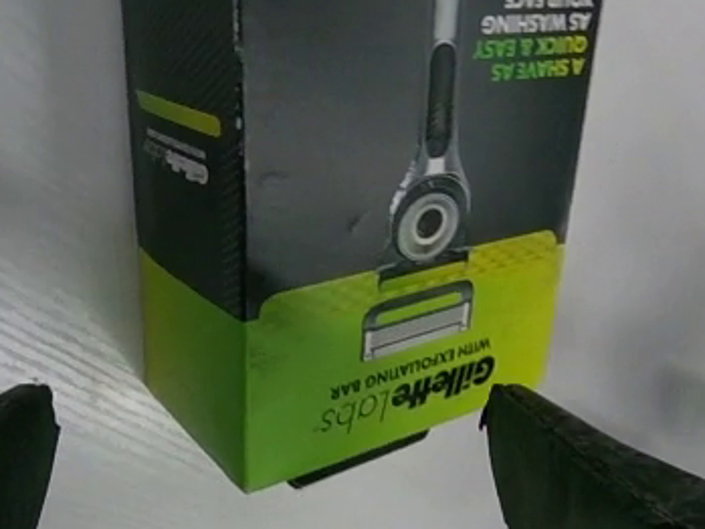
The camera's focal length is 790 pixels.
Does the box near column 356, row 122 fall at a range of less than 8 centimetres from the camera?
nope
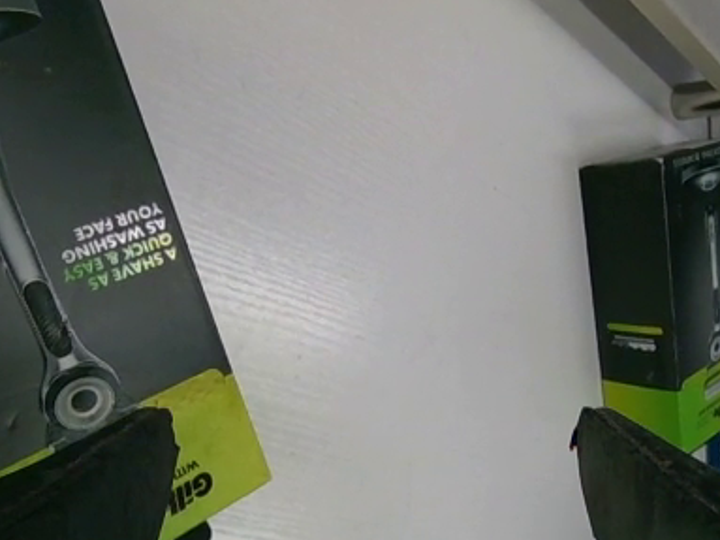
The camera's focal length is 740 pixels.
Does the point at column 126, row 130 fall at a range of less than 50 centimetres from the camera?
yep
